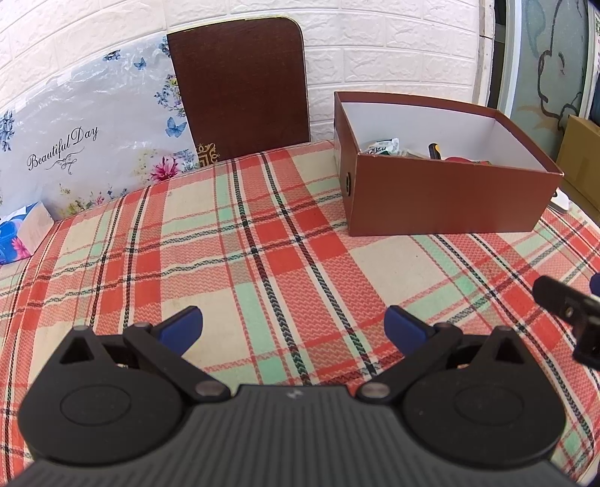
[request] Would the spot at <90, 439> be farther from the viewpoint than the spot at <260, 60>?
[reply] No.
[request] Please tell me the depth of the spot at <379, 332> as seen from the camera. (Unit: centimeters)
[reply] 22.2 cm.
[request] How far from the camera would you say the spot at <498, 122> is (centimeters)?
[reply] 33.2 cm.
